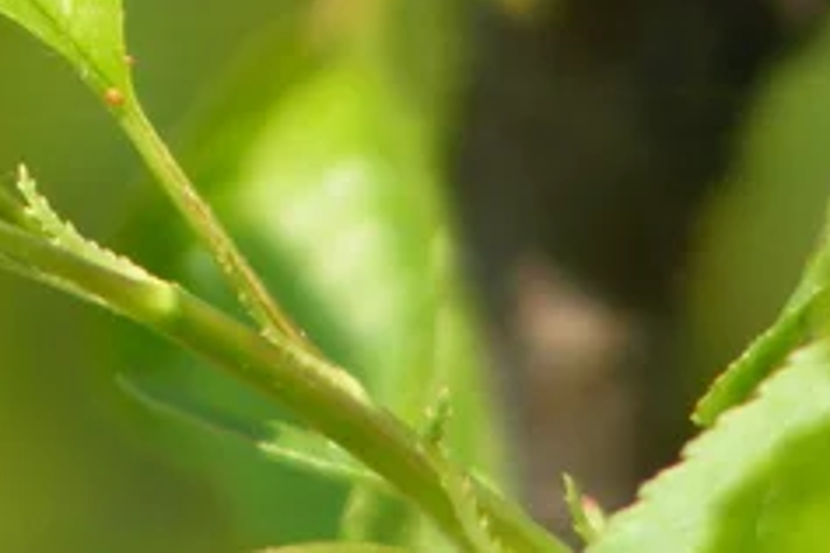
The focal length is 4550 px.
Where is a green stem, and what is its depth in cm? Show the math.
Pixel: (208, 229)
Edges: (120, 106), (323, 365)
Apparent span = √((323 − 120)² + (365 − 106)²) = 329 px
True span ≈ 1.3 cm
Depth = focal length × true span ÷ apparent span = 4550 × 1.3 ÷ 329 = 18.0 cm
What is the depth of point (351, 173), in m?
0.257
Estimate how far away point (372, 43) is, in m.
0.273
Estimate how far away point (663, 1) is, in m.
0.294
